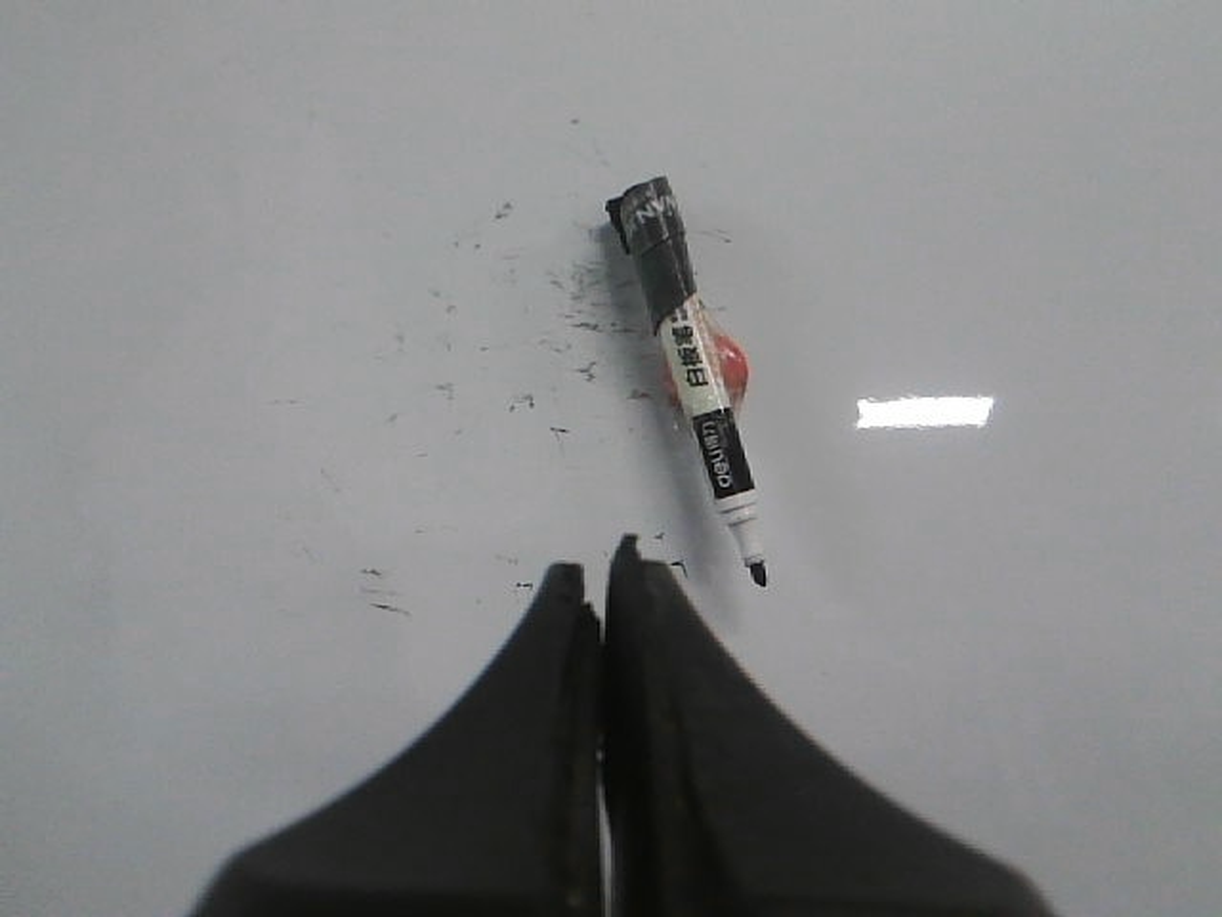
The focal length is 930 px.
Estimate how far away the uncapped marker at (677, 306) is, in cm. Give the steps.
True size ≈ 12.0 cm
Edges: (634, 185), (757, 527)
Apparent size = √((757 - 634)² + (527 - 185)²) = 363 px
Distance from the camera = focal length · true size / apparent size = 930 · 12.0 / 363 = 30.7 cm
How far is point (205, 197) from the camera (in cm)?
34.0
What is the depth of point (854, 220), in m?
0.335
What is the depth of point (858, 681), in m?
0.322
